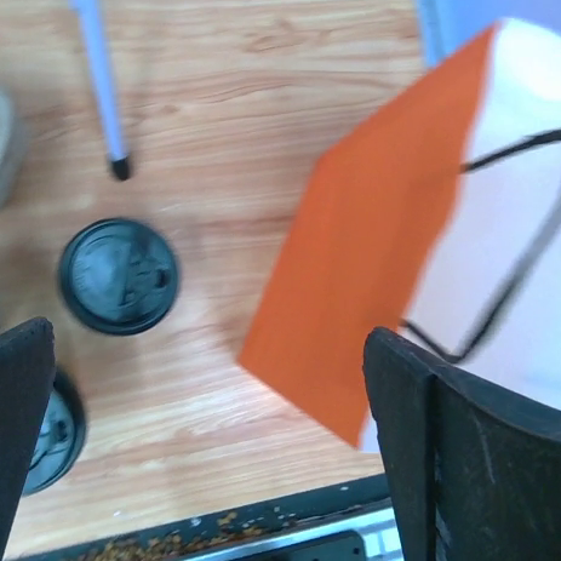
1. Measured only along the gripper's pointing direction, how far away from the fingertips is the lid at (116, 269)? Tell me briefly.
Roughly 6.9 inches.
2. Must the end effector translate rightward to align with the lid at (116, 269)? Yes or no?
no
